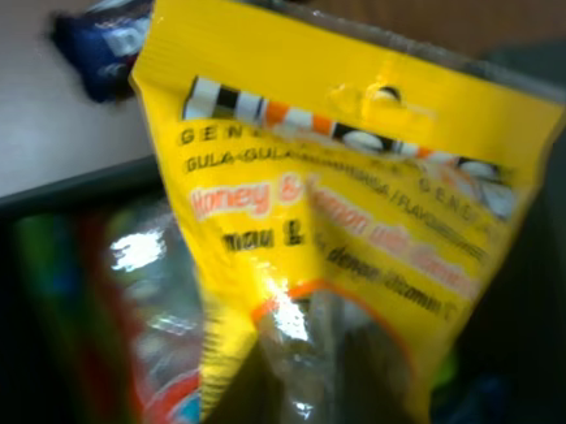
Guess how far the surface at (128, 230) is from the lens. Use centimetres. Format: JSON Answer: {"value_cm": 19.3}
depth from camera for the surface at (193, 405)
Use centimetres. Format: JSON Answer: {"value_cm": 18.2}
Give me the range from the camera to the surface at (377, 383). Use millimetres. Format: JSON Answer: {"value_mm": 67}
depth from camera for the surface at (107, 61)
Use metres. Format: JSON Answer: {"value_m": 0.172}
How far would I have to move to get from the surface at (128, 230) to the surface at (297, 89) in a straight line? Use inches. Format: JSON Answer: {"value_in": 4.8}
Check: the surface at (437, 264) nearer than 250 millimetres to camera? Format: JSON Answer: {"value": true}
